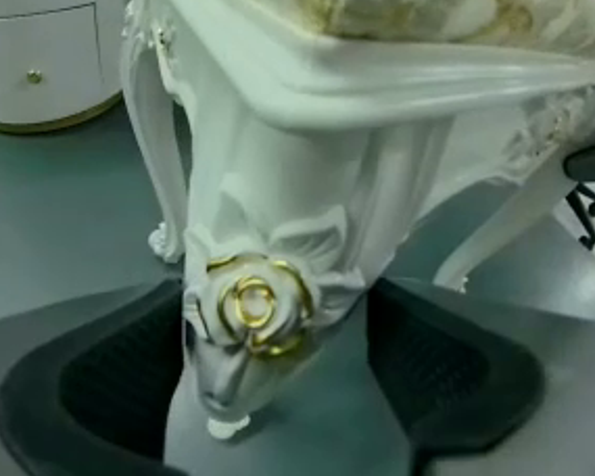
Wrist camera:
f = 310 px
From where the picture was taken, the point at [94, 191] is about 49.8 cm away.
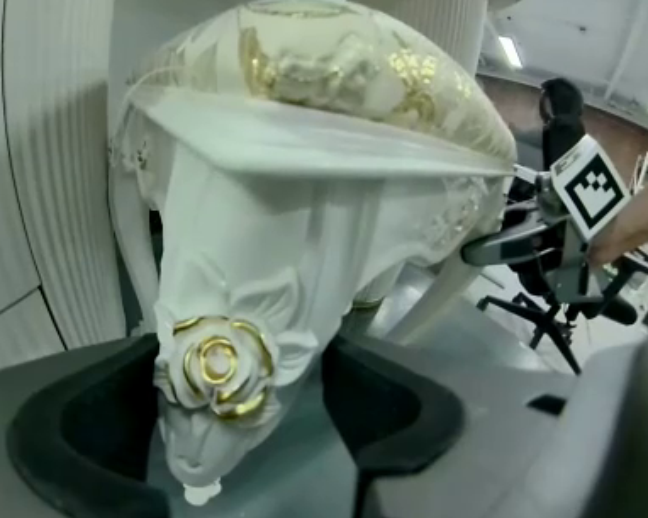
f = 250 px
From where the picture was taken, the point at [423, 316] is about 38.8 cm away.
